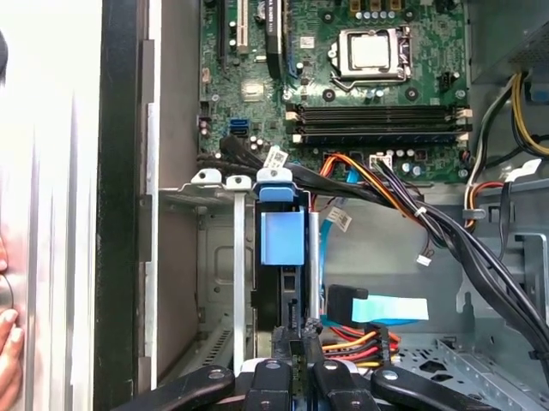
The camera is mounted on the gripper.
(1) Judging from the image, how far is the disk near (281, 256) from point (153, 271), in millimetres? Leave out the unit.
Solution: 61
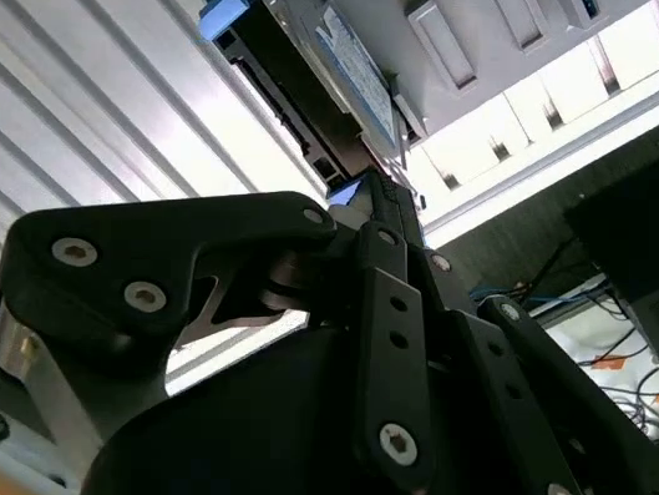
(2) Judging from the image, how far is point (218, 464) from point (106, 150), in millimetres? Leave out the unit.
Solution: 333
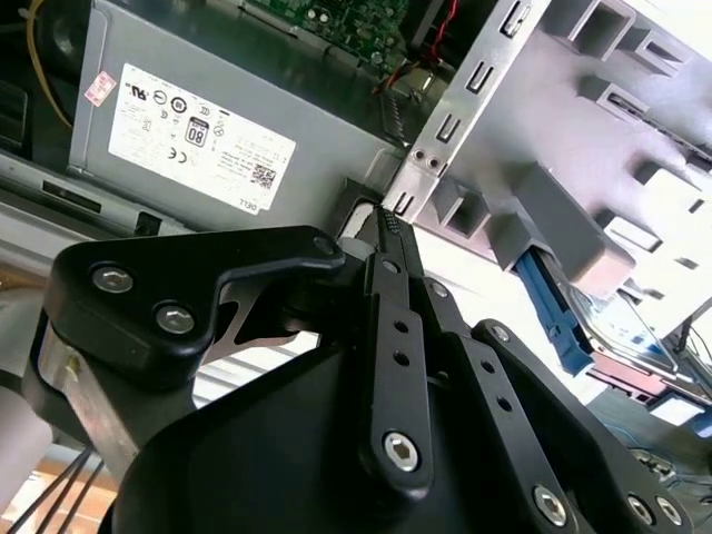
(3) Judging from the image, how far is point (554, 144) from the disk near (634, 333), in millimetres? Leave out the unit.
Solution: 151
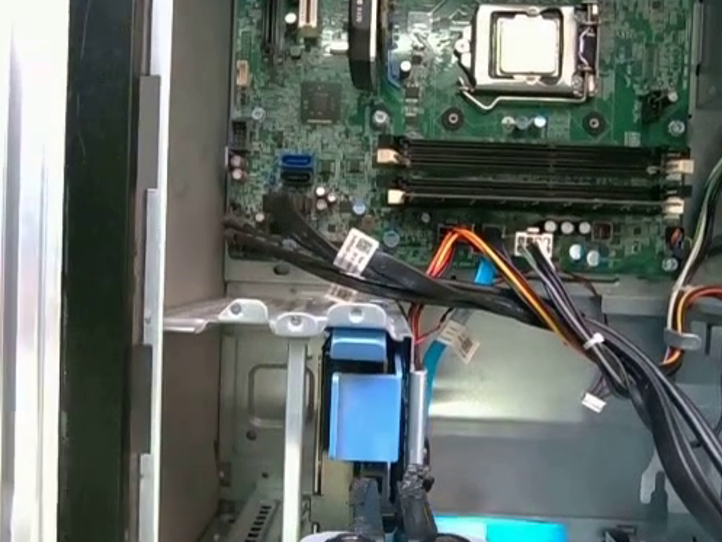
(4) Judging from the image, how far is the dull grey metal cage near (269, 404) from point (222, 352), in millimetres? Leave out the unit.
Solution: 40
